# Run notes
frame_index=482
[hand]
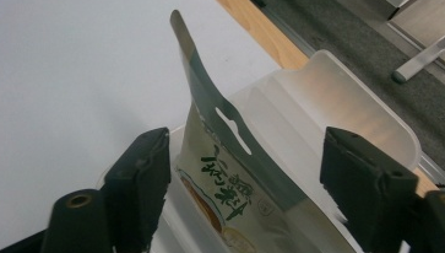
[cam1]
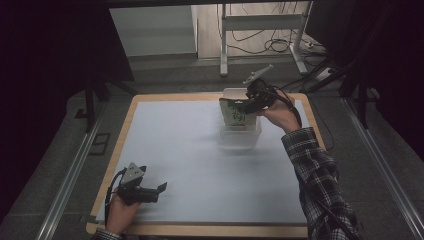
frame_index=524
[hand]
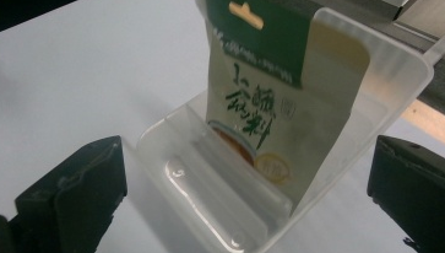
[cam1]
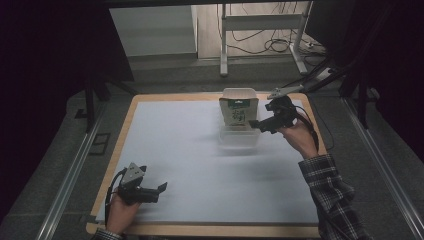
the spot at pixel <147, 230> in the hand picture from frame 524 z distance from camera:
9.5 inches.
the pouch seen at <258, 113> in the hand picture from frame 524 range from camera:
7.3 inches.
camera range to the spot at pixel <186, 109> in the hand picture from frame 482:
11.9 inches.
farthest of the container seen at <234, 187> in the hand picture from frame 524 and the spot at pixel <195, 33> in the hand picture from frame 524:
The spot at pixel <195, 33> in the hand picture from frame 524.
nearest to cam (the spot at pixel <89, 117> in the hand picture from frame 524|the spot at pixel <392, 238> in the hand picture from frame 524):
The spot at pixel <392, 238> in the hand picture from frame 524.
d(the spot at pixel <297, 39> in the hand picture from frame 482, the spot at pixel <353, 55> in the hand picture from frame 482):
10.6 inches.
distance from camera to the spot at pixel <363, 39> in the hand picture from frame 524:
9.8 inches.
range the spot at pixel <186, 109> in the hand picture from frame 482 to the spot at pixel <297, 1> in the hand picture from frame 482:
50.7 inches.
